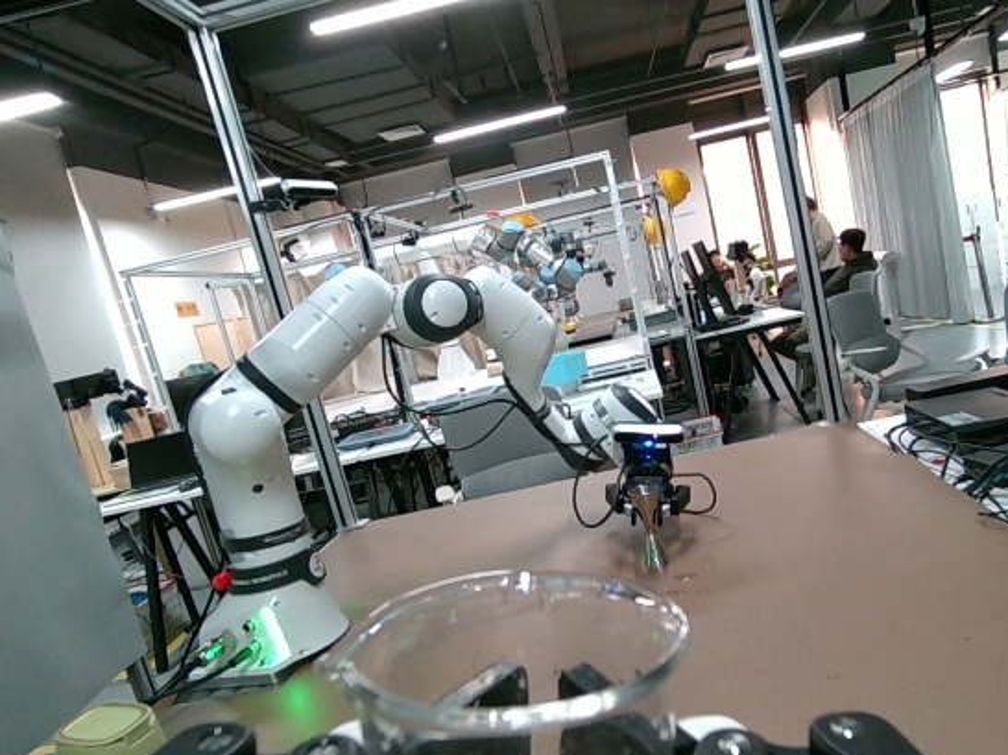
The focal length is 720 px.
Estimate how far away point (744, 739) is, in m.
0.114
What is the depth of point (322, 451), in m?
1.668
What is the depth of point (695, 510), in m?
1.267
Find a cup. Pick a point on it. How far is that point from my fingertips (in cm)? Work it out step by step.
Where the fingertips would meet: at (547, 676), depth ≈ 16.4 cm
Cup: at (519, 726), depth ≈ 9.4 cm
Ahead = object depth − fingertip depth = 9.4 − 16.4 = -7.0 cm
Right of the fingertips ≈ 0.1 cm
Down from the fingertips ≈ -1.9 cm
Total distance = √(ahead² + right² + down²) = √((-7.0)² + 0.1² + (-1.9)²) = 7.3 cm
